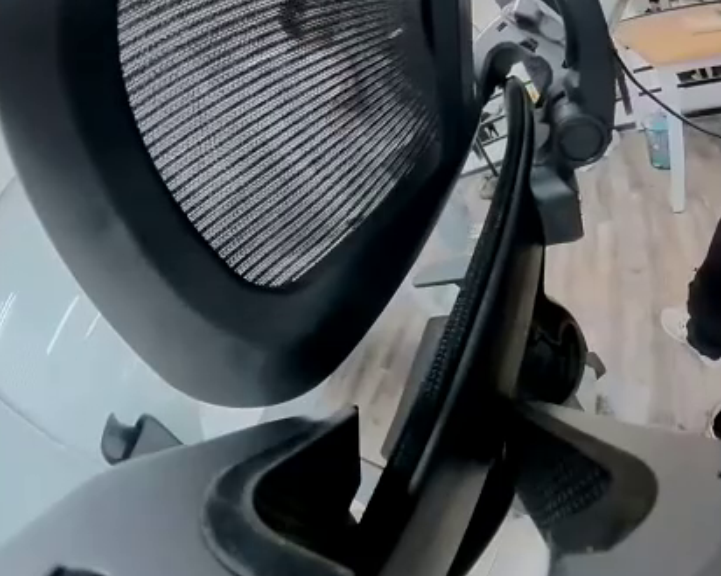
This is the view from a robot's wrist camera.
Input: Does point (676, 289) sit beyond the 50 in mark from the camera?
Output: no
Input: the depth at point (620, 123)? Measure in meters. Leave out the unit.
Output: 1.03
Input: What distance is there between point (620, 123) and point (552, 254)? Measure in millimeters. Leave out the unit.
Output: 1240
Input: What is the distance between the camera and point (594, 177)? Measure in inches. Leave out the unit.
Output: 42
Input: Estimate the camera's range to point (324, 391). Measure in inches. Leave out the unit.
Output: 75
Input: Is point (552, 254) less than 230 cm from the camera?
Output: yes
